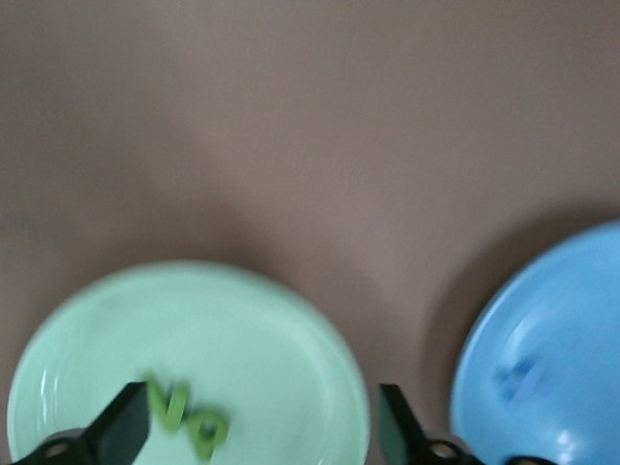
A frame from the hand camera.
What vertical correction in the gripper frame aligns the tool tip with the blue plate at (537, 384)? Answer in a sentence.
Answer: It's 24 mm down.
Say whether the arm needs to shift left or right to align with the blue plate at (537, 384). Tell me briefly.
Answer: Right!
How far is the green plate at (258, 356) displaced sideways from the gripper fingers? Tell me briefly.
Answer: From here, 7 mm to the left.
